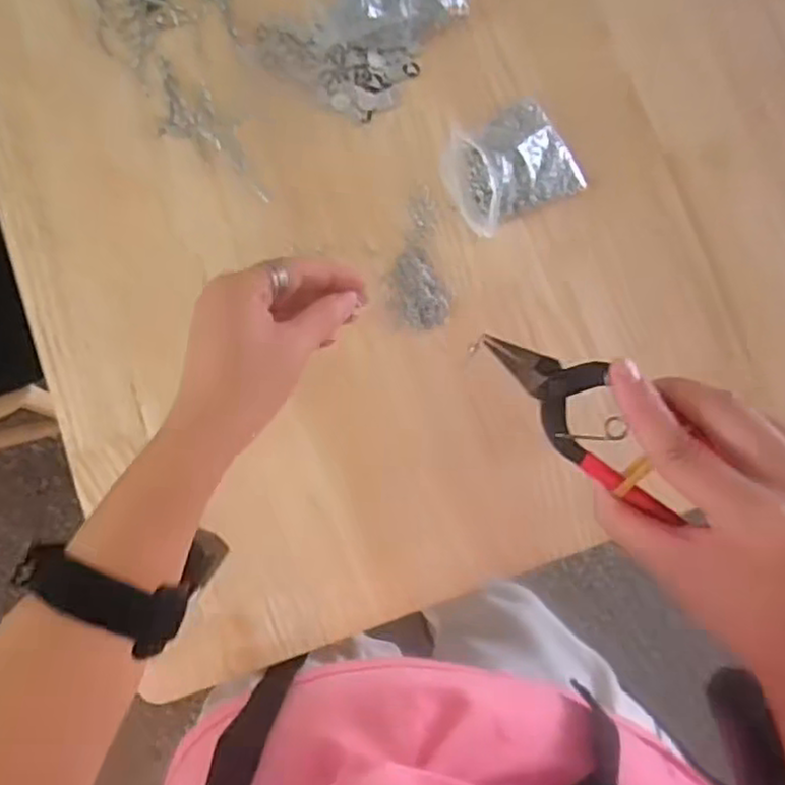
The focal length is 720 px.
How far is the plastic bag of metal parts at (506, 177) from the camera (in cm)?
57.2
